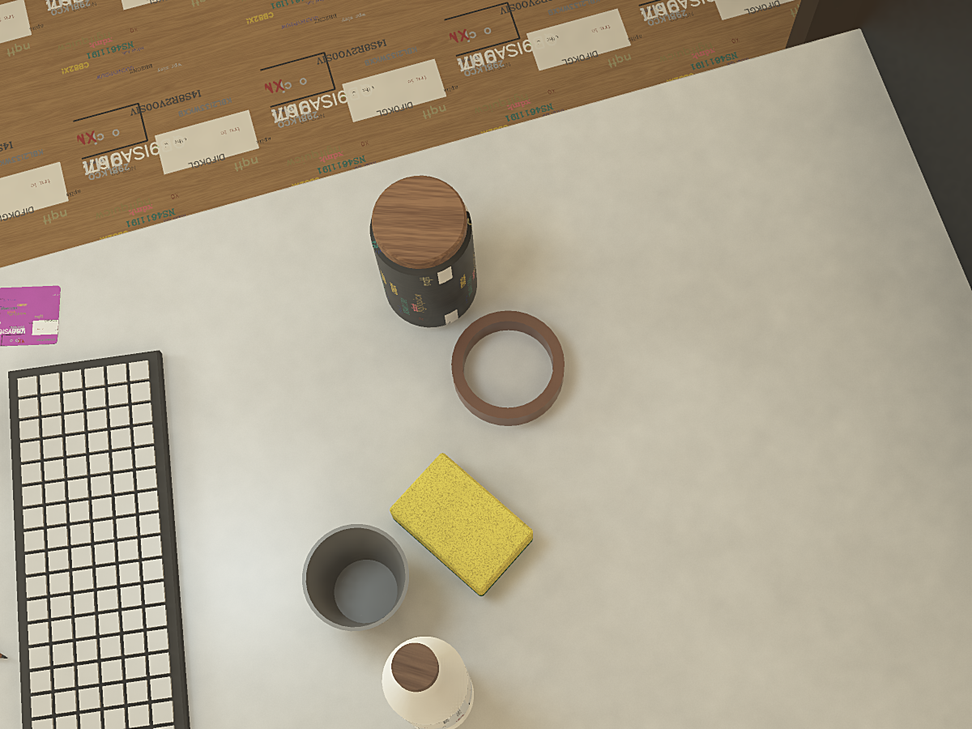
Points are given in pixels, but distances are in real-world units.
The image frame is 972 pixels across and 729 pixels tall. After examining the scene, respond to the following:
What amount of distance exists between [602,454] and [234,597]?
32.5 centimetres

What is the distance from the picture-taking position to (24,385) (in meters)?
1.215

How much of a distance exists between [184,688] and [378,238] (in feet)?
1.276

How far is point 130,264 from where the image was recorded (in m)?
1.264

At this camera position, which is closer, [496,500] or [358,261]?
[496,500]

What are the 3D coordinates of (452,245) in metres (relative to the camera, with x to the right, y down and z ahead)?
(-0.026, -0.091, 1.100)

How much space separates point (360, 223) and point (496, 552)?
1.061 feet

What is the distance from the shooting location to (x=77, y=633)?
115.1cm

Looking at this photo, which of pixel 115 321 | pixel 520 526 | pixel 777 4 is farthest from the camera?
pixel 777 4

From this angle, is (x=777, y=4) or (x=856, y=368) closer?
(x=856, y=368)

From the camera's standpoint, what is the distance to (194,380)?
48.43 inches

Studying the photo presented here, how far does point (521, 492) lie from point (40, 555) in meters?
0.396

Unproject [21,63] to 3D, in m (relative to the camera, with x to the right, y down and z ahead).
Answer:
(-0.765, -0.495, 2.365)

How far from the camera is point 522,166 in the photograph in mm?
1282

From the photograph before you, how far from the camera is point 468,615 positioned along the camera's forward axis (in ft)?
3.817

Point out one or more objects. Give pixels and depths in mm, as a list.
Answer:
- jar [424,250]: 1099 mm
- sponge [462,524]: 1153 mm

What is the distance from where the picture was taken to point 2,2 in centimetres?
240.0

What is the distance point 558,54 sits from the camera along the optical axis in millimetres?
2342
